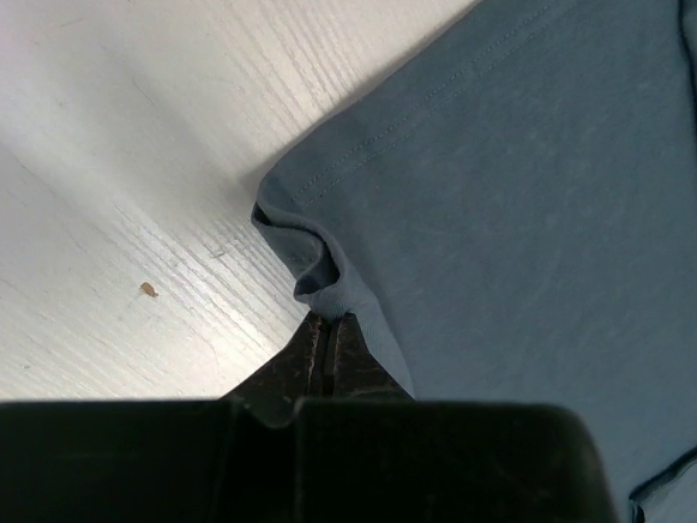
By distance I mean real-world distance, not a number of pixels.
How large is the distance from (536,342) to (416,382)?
2.76 inches

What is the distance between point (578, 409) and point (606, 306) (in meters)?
0.075

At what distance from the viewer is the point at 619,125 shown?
20.8 cm

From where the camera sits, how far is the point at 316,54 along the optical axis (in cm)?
15.5

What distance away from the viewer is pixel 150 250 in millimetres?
170

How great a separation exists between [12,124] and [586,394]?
0.310 m

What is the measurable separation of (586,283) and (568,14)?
131mm

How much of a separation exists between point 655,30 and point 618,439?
25.9cm

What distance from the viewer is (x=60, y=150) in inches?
5.78

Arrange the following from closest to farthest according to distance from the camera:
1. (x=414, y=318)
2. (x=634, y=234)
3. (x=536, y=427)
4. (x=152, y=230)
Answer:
(x=536, y=427)
(x=152, y=230)
(x=414, y=318)
(x=634, y=234)

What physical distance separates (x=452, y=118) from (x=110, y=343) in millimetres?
158

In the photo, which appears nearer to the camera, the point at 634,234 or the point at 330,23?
the point at 330,23

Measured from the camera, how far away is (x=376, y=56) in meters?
0.161

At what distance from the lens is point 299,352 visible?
4.16 inches

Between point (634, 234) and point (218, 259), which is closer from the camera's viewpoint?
point (218, 259)

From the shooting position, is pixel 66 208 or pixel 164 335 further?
pixel 164 335

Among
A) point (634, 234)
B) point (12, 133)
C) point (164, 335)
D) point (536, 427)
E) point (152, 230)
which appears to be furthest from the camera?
point (634, 234)

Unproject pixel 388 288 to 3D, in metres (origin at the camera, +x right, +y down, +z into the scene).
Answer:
(0.017, 0.012, 0.206)

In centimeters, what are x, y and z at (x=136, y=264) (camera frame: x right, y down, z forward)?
(-7.7, 0.1, 17.0)

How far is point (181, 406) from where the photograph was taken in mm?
35

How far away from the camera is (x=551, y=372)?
264 millimetres

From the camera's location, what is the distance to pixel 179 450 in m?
0.033

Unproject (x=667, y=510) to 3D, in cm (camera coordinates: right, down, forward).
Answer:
(26.4, 20.6, 38.1)
